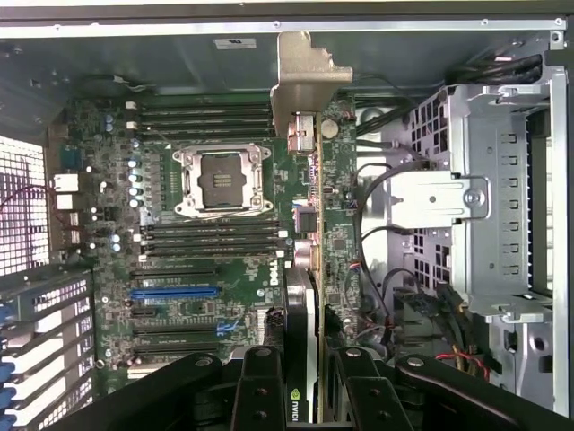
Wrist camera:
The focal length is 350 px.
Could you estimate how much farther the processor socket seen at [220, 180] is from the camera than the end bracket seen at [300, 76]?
Approx. 25 centimeters
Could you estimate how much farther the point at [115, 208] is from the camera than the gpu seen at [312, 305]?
Approx. 24 centimeters
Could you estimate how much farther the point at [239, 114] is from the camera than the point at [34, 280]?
Approx. 7 centimeters
